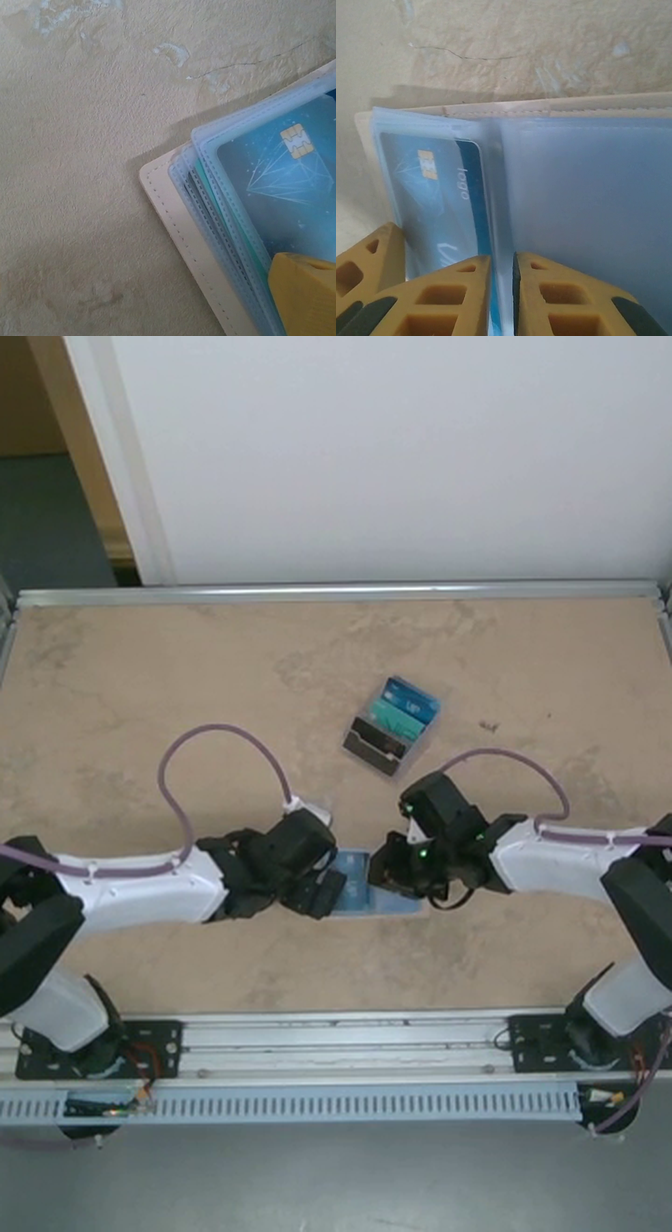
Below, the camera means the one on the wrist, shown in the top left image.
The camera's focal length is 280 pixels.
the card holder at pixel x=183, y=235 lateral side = right
